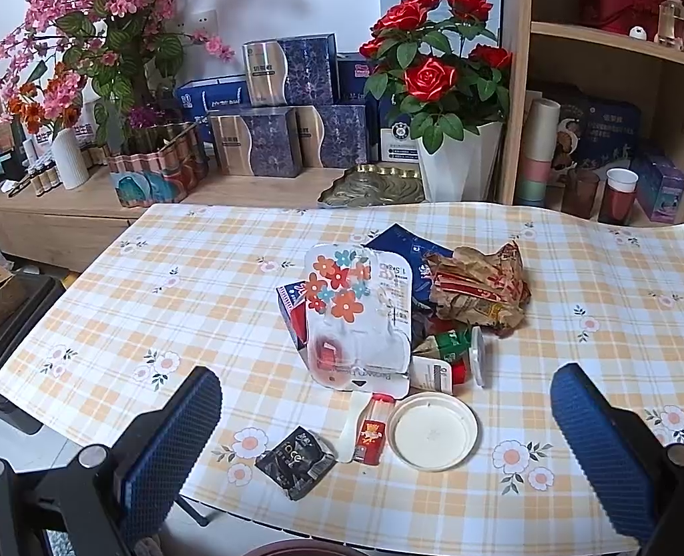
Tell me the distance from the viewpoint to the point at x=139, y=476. 7 centimetres.
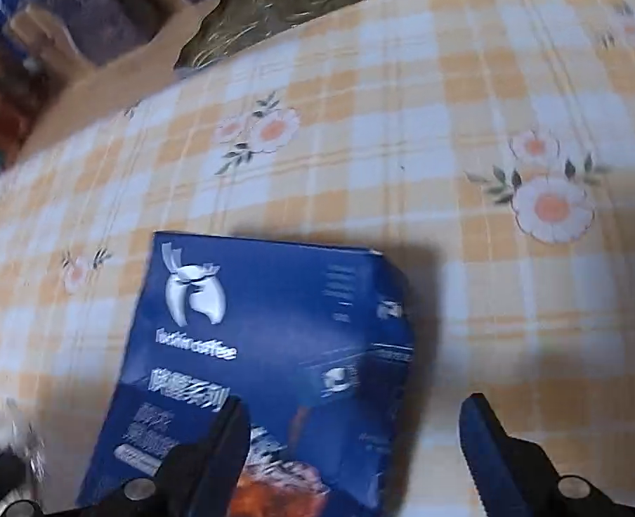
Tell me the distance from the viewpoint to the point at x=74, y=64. 55 centimetres.
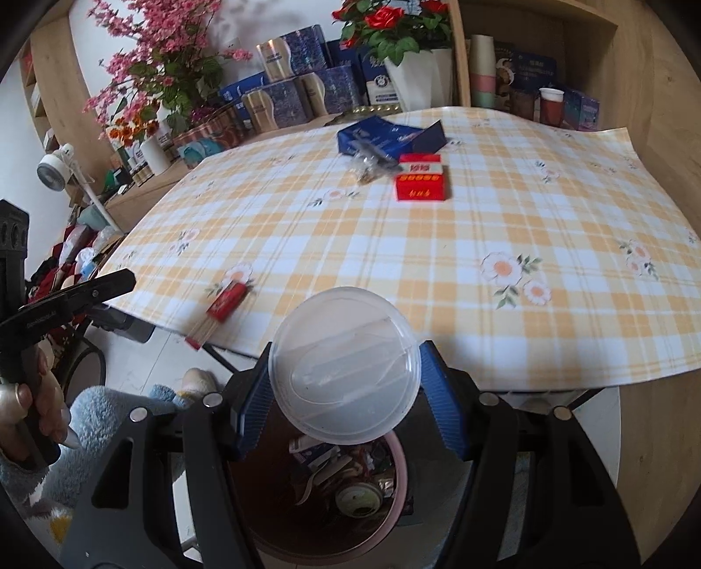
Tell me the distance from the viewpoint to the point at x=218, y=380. 75 centimetres.
